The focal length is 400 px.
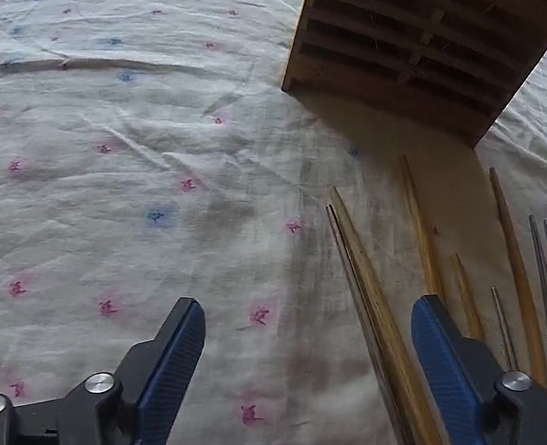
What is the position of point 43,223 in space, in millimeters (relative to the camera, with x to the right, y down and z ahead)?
(-110, 2, 171)

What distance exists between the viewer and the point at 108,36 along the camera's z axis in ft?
0.854

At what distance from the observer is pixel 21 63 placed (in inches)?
8.84

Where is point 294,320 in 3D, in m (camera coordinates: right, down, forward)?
(0.009, 0.043, 0.174)

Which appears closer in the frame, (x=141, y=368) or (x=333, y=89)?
(x=141, y=368)

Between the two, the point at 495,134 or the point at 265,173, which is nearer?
the point at 265,173

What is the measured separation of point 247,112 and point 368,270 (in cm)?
12.1

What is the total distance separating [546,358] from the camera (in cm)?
18.6

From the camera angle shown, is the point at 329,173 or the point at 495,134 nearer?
the point at 329,173

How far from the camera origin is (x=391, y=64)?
0.790ft

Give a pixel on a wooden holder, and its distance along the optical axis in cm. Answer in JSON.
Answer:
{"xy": [424, 42], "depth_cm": 22.4}

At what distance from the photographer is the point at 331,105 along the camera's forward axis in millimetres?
267

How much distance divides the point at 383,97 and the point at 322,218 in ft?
0.374

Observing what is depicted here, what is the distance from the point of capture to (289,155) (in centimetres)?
23.0

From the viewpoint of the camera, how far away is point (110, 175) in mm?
195

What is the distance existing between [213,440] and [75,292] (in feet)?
0.272

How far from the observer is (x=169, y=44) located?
26.8cm

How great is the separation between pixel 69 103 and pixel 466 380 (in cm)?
24.1

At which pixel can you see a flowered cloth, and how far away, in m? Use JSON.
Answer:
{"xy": [58, 120], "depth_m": 0.206}
